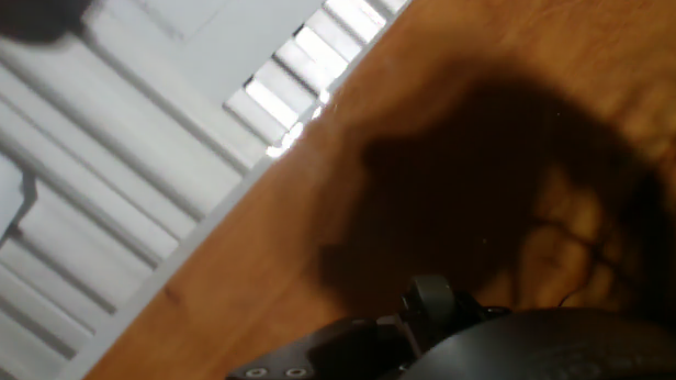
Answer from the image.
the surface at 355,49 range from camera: 32.0 cm
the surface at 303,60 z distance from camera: 32.0 cm
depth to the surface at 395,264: 34.1 cm
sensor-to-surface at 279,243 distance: 33.6 cm
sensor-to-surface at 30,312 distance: 34.0 cm
